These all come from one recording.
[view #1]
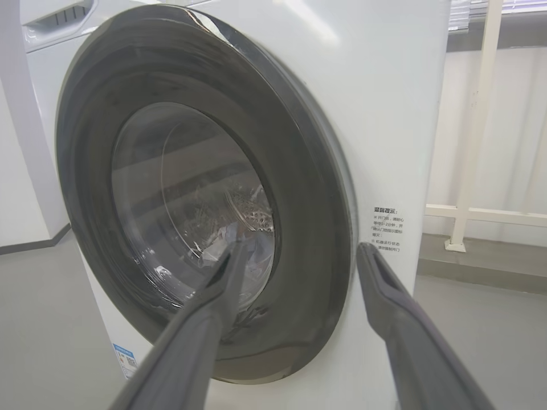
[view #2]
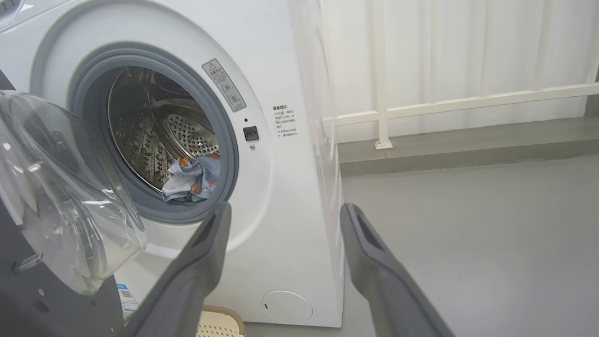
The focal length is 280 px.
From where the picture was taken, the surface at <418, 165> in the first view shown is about 0.237 m away.
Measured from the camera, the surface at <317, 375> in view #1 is 0.364 m away.
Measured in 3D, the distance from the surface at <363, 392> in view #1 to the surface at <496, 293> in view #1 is 0.742 m.
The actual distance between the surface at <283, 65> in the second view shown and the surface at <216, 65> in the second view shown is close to 0.099 m.
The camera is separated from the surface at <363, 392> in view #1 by 0.337 m.
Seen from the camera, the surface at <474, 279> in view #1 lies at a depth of 0.854 m.
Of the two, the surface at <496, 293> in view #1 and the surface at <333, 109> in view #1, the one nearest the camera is the surface at <333, 109> in view #1.
